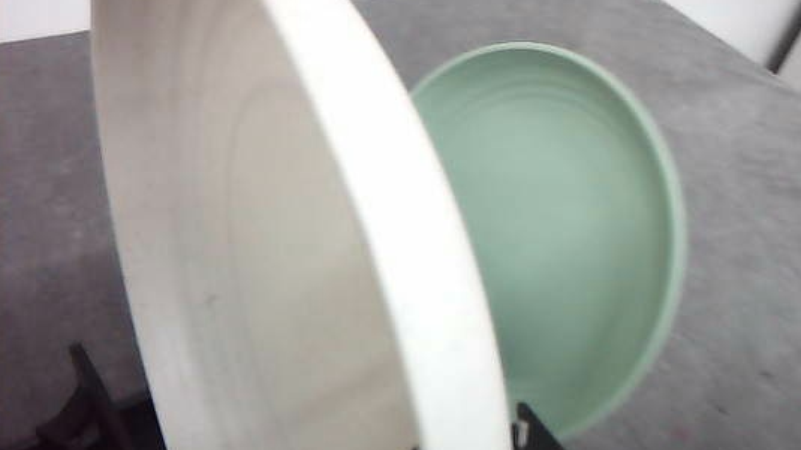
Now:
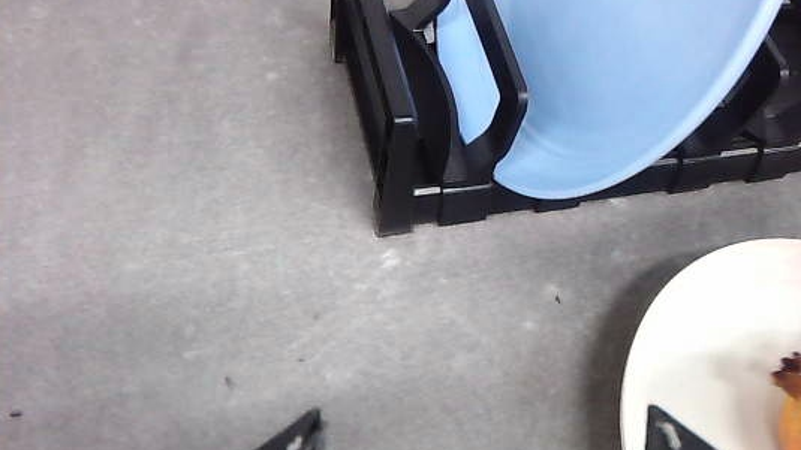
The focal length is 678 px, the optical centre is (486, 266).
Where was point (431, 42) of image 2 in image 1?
out of view
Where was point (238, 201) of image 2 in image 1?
out of view
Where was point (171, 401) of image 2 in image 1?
out of view
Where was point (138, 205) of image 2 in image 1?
out of view
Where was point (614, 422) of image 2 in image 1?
out of view
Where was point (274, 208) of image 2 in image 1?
out of view
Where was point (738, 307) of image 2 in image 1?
out of view
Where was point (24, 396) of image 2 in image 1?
out of view
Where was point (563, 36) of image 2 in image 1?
out of view
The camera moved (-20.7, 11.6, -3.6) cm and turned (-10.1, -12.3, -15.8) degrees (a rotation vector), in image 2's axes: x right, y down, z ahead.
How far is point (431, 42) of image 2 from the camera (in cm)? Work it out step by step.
Match in image 1: out of view, so can't triangulate
Estimated depth ≈ 35.0 cm
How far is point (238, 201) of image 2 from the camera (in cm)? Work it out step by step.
Match in image 1: out of view, so can't triangulate
Estimated depth ≈ 31.1 cm
